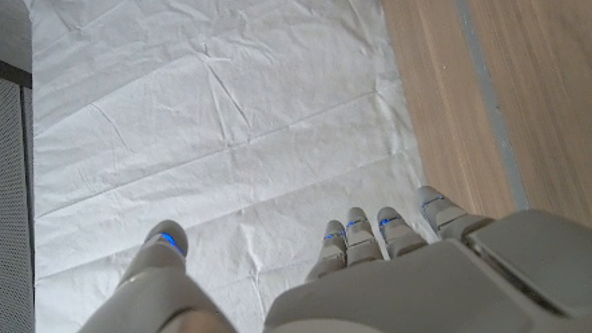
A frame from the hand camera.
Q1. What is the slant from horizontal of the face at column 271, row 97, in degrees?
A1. 87°.

